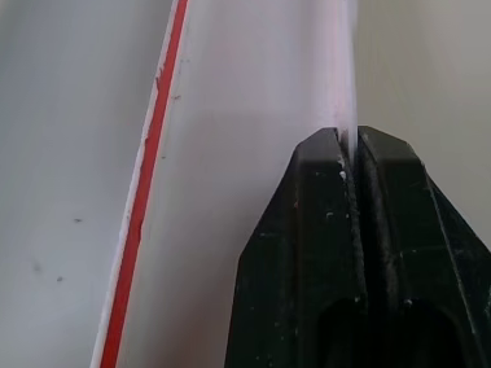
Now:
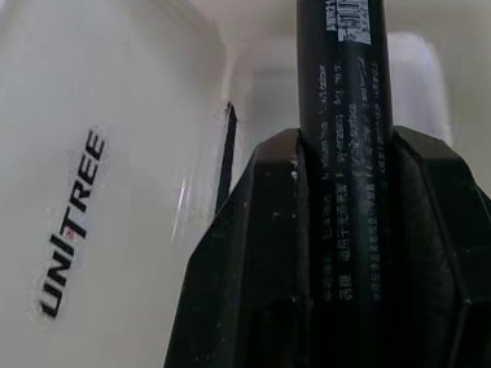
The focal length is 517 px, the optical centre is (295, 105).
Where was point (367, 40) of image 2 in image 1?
moved
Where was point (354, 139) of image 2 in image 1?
moved
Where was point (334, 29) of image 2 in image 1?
moved
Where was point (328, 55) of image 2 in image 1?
moved
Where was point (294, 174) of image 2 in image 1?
on the gripper
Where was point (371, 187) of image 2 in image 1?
moved
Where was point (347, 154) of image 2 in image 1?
moved
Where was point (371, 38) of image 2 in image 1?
moved
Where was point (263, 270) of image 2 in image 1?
on the gripper
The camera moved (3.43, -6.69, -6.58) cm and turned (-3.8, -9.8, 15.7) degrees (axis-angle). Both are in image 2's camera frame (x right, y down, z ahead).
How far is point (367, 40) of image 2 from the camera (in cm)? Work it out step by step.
Match in image 1: it moved, so can't triangulate
Depth by eye ≈ 9.6 cm
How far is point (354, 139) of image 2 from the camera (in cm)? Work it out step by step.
Match in image 1: it moved, so can't triangulate
Depth by eye ≈ 8.6 cm
